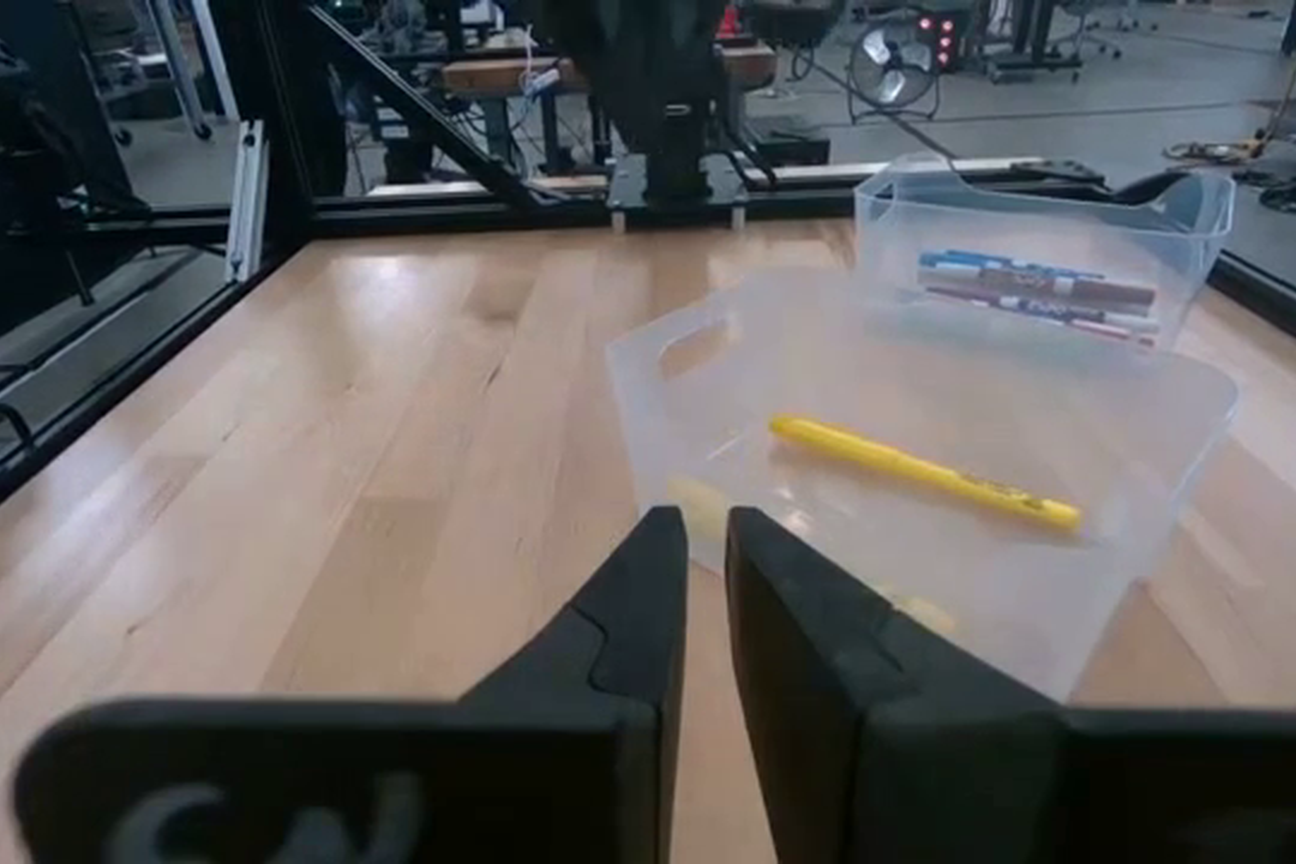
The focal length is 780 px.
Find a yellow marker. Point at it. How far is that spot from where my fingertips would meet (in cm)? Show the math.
Where the fingertips would meet: at (705, 562), depth ~ 10.9 cm
Yellow marker: at (846, 445), depth ~ 37.8 cm
Forward = object depth - fingertip depth = 37.8 - 10.9 = 26.9 cm
Right of the fingertips ~ 9.4 cm
Down from the fingertips ~ -1.1 cm
Straight-line distance = sqrt(forward**2 + right**2 + down**2) = sqrt(26.9**2 + 9.4**2 + (-1.1)**2) = 28.5 cm
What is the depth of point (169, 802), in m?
0.035
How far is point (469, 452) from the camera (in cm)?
41.1
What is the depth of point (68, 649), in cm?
29.7
